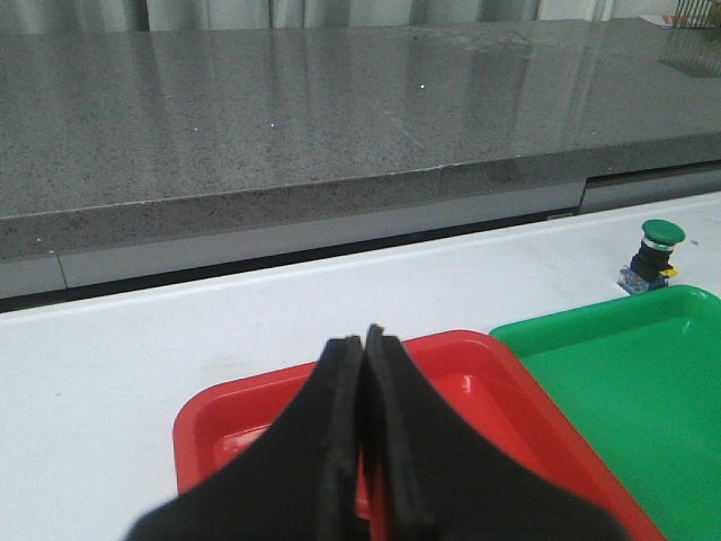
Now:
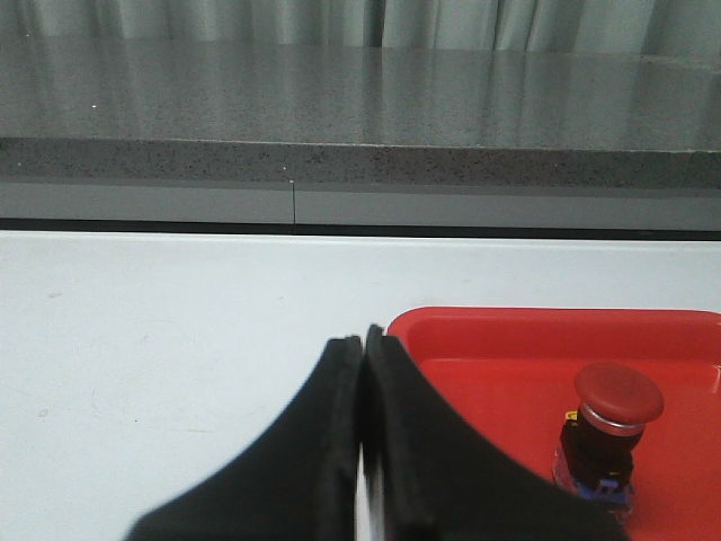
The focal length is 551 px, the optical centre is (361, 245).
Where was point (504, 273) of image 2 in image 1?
[294, 307]
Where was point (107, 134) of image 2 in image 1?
out of view
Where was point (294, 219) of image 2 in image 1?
[66, 283]
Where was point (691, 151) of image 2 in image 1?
[440, 166]
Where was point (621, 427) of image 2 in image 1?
hidden
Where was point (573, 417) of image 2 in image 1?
hidden
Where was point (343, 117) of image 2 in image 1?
[103, 160]
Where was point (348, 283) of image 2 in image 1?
[135, 356]
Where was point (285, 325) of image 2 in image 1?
[66, 430]
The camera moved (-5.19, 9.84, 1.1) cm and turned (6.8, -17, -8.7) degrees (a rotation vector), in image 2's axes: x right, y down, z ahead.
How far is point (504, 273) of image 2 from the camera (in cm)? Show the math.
Match in image 1: (294, 307)
Lens distortion: small
Without the rotation = (294, 307) rotated by (-6.8, 17, 8.7) degrees = (445, 377)
Parallax in y = 377 - 273 = 104 px
Pixels from centre = 377 - 245 = 132 px
Depth = (focal length * move down - pixels from centre * move ahead) / parallax = (551 * 9.84 - 132 * 1.1) / 104 = (5421.84 - 145.2) / 104 = 5276.64 / 104 = 50.7 cm
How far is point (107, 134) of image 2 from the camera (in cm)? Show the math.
Match in image 1: out of view, so can't triangulate
Estimated depth ~ 52.1 cm
